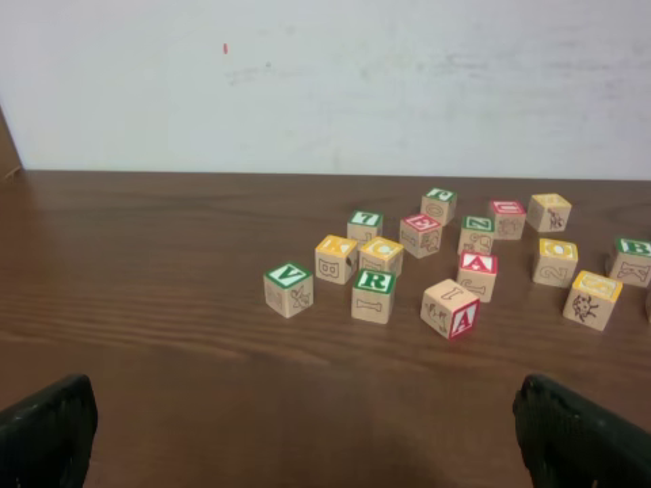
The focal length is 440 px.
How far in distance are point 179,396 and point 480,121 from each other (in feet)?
1.57

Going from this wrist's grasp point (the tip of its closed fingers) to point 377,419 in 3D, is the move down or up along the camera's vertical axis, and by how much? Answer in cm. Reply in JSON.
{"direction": "down", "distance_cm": 7.7}

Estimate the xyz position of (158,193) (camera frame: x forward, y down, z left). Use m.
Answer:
(0.572, -0.067, 0.222)

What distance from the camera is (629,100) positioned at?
54.2cm

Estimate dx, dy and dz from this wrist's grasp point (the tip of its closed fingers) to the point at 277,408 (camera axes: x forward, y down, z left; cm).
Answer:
(19.0, 7.3, 2.5)

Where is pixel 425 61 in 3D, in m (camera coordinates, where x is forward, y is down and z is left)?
(0.538, -0.221, -0.120)

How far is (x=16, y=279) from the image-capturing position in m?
0.41

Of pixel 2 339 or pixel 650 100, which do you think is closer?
pixel 2 339

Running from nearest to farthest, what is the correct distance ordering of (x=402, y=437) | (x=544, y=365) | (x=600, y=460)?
1. (x=600, y=460)
2. (x=402, y=437)
3. (x=544, y=365)

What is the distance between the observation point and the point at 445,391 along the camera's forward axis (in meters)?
0.30

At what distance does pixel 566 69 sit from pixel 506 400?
0.42m

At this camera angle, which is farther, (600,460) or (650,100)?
(650,100)

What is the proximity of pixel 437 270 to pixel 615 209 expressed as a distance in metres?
0.26

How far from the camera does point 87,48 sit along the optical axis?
56.1 centimetres

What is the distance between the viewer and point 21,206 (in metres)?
0.55

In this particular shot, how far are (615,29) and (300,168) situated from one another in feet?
1.31

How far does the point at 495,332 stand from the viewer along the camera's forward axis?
346 millimetres

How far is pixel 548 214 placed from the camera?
1.521 feet

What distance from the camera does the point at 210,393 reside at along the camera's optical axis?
295 millimetres

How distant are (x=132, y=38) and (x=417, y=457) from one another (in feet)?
1.88

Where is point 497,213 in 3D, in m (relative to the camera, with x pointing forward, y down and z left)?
(0.450, -0.031, -0.171)

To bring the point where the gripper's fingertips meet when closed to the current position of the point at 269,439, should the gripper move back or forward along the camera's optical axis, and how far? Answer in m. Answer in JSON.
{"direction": "forward", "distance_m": 0.171}

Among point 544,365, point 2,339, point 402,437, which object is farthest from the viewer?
point 2,339

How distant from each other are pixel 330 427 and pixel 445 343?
114 mm

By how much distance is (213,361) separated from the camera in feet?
1.05

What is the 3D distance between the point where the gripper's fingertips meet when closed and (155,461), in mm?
206

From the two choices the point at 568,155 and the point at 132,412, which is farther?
the point at 568,155
